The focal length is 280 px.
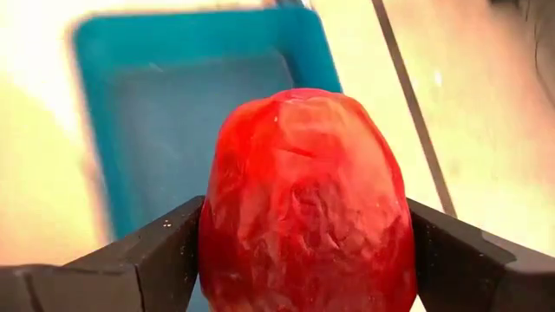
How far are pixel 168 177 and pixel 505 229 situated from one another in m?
0.41

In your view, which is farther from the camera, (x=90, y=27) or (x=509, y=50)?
(x=509, y=50)

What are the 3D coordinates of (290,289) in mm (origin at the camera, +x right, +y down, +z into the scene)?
(4, 33, 71)

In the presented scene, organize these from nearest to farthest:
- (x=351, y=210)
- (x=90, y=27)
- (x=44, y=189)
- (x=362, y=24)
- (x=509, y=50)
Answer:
(x=351, y=210), (x=90, y=27), (x=44, y=189), (x=362, y=24), (x=509, y=50)

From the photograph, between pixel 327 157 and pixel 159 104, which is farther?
pixel 159 104

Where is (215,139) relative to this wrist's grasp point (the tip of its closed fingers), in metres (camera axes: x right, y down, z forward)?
(-0.066, -0.036, 0.153)

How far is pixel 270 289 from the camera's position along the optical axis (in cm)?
7.1

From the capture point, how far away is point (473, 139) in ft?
1.22

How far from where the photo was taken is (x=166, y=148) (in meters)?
0.25

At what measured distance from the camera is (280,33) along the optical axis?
0.26 m

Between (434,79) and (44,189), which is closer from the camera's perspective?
(44,189)

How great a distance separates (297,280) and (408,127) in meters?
0.32

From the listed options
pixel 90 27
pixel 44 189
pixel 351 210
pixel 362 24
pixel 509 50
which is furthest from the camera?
pixel 509 50

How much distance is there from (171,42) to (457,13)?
0.41m

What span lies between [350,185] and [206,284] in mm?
50

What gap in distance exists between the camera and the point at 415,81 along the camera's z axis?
1.169 ft

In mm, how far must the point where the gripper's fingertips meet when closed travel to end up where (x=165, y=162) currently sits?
173

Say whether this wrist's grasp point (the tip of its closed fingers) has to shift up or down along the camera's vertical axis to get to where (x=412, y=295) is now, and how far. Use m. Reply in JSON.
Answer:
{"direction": "down", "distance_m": 0.020}

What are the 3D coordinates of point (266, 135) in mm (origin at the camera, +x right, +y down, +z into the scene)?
(-2, -6, 76)

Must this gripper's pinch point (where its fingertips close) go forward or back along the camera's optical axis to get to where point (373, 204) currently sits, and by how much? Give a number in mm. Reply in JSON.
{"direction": "back", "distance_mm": 35}

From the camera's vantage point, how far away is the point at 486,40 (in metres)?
0.42

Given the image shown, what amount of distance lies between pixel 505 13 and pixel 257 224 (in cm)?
58.3

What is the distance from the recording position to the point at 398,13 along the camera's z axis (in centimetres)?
37.0

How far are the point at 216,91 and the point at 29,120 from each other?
0.491 feet

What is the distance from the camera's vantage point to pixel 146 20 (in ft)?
0.65

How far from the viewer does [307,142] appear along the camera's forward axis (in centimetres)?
7.5

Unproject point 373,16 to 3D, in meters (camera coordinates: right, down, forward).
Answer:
(0.125, -0.180, 0.353)
